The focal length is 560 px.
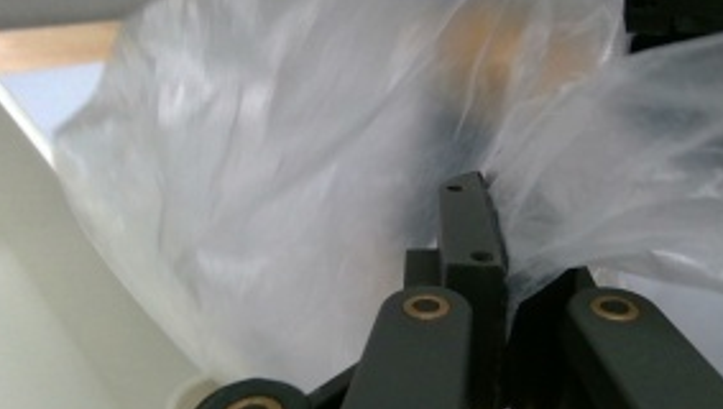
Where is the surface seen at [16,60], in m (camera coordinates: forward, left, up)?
(0.403, 0.230, 0.097)

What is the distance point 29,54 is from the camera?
0.41m

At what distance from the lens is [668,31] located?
19.8 cm

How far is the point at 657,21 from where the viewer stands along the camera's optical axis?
0.654 ft

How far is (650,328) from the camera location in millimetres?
65

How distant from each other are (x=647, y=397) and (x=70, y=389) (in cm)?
19.9

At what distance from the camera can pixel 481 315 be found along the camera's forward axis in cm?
7.8

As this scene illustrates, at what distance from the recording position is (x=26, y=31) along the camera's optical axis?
43.3 centimetres

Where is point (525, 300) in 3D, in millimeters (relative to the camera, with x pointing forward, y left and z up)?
(80, -25, -14)

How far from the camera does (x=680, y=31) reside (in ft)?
0.64

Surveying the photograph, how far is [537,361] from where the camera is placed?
0.270ft

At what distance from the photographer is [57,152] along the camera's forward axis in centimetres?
17.9

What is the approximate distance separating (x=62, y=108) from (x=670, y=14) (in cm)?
31.6

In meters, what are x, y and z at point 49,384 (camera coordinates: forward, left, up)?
(0.201, 0.105, -0.062)
